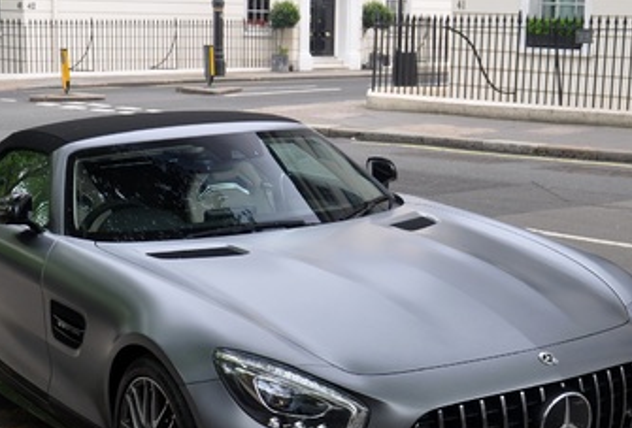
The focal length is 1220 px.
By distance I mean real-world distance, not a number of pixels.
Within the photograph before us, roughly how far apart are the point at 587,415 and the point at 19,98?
25489mm

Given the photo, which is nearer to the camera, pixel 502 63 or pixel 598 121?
pixel 598 121

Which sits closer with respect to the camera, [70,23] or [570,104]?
[570,104]

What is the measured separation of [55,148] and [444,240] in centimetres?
171

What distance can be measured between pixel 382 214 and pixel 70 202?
129 cm

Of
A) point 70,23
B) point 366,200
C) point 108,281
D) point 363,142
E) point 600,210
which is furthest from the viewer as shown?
point 70,23

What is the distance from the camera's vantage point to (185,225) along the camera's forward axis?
486 cm

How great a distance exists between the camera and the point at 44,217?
512 cm

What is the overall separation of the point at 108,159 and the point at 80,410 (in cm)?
112

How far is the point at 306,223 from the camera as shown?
4.94m

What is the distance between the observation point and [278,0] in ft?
131

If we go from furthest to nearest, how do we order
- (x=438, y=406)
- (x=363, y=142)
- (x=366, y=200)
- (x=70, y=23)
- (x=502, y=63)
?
(x=70, y=23)
(x=502, y=63)
(x=363, y=142)
(x=366, y=200)
(x=438, y=406)

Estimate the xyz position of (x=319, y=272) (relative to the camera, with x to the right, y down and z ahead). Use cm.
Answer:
(1, 21, 428)

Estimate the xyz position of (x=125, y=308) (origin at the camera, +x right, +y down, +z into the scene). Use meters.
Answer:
(-0.65, 0.32, 4.20)

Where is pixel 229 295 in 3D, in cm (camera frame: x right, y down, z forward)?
(-29, 27, 408)

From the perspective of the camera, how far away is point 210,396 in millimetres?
3757

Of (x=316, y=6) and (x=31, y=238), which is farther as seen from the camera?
(x=316, y=6)

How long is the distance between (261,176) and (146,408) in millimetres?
1378

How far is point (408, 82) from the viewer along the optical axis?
2472cm

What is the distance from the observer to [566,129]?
725 inches

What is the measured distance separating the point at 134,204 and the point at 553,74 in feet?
59.0

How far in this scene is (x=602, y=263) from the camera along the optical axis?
4.84 m

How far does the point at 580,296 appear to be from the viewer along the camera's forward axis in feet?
14.1
